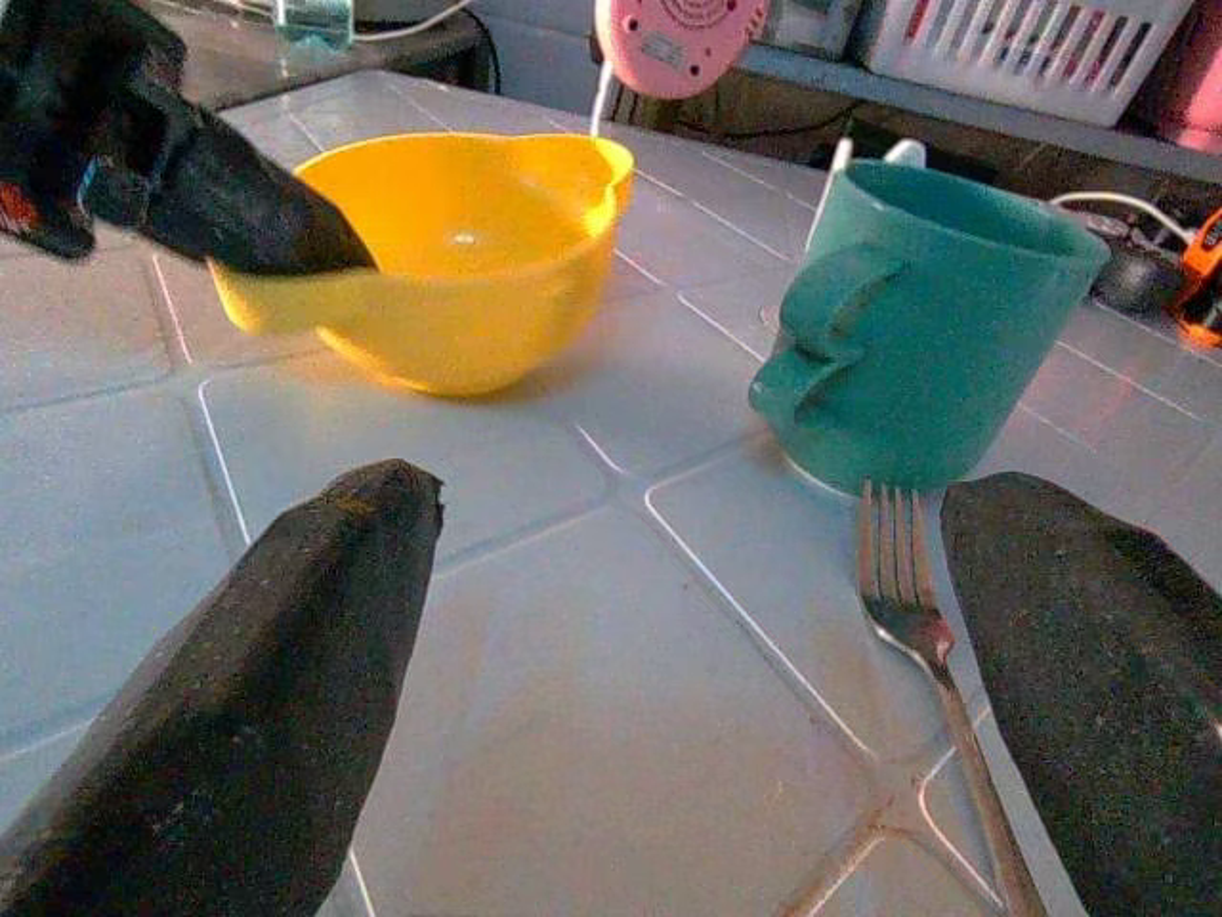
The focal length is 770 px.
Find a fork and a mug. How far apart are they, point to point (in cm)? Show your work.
Fork: at (917, 593), depth ≈ 21.5 cm
Mug: at (925, 316), depth ≈ 20.7 cm
Gap across the image ≈ 7.6 cm
Depth gap = 21.5 − 20.7 = 0.8 cm
Distance = √(gap across the image² + depth gap²) = √(7.6² + 0.8²) = 7.6 cm
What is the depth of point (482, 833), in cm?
14.0
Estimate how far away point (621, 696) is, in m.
0.172
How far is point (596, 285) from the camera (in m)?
0.237
